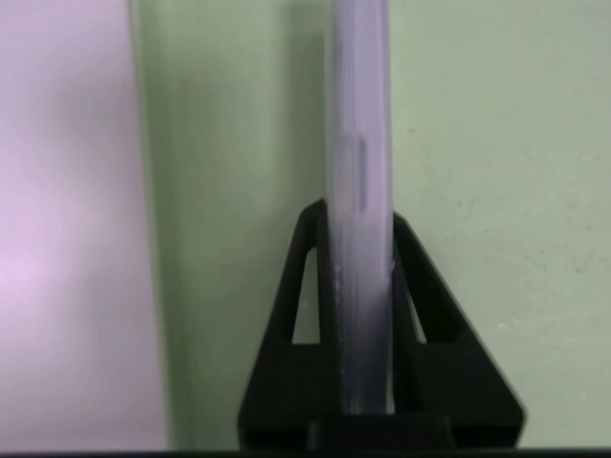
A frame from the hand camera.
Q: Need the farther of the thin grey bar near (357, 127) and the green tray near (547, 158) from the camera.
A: the green tray
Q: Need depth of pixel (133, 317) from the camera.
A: 13.2 centimetres
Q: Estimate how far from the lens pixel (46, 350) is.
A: 13.3 centimetres
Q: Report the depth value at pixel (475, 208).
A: 12.5 centimetres
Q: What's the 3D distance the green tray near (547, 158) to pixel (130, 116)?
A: 13.4 centimetres
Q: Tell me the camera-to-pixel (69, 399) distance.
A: 13.1 centimetres
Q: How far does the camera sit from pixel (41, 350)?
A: 13.3 centimetres
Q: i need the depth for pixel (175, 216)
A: 13.3 centimetres
